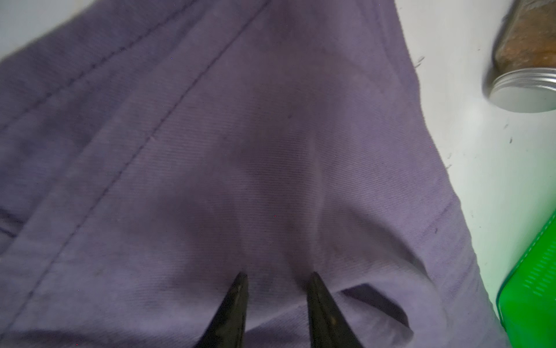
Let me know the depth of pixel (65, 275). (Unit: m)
Around 0.083 m.

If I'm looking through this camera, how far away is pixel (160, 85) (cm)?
That's 8.3 cm.

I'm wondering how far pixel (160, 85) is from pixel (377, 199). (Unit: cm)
The distance is about 14.1 cm.

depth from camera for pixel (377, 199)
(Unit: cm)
It's about 13.6 cm away.

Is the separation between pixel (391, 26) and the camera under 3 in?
No

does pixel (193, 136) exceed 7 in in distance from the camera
No

